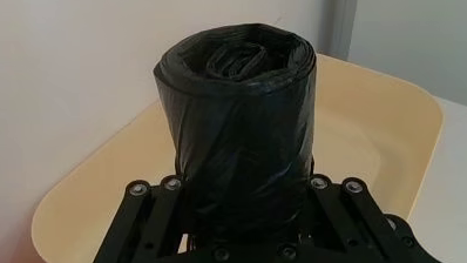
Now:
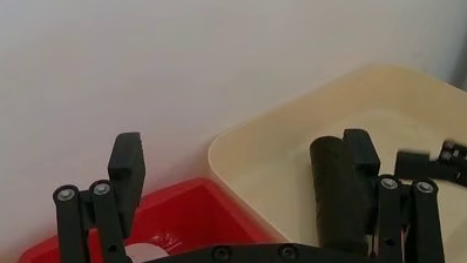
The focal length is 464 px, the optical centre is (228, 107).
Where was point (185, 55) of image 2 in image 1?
out of view
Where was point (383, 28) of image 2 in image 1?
[231, 1]
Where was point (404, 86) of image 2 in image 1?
hidden
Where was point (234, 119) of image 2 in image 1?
[63, 164]
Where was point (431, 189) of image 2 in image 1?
on the gripper
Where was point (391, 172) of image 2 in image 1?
hidden
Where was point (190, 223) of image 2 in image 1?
out of view
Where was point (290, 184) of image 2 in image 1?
hidden
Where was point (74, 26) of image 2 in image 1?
out of view
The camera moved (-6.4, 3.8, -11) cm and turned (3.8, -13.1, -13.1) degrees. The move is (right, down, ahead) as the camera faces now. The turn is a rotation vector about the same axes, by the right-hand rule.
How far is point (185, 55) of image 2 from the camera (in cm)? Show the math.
Same point in image 1: out of view, so can't triangulate
Depth ≈ 42.2 cm
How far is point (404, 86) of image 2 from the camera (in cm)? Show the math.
Same point in image 1: hidden, so can't triangulate
Depth ≈ 66.6 cm
